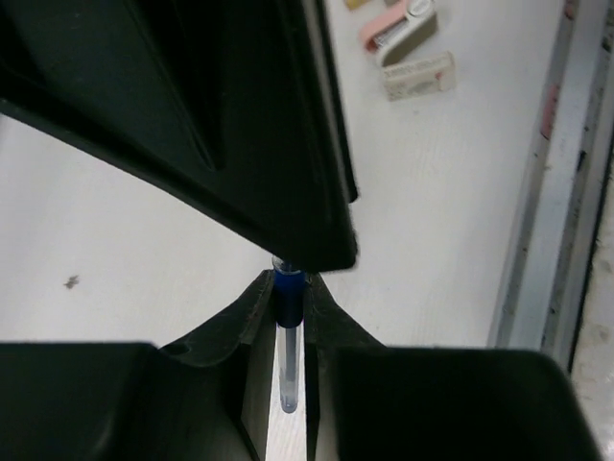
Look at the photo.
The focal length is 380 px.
What would the eraser block at [413, 79] measure tip to tip? Use inches. -> It measures roughly 2.2 inches.
Report the depth value at the eraser block at [413, 79]. Use inches. -> Depth: 11.9 inches.
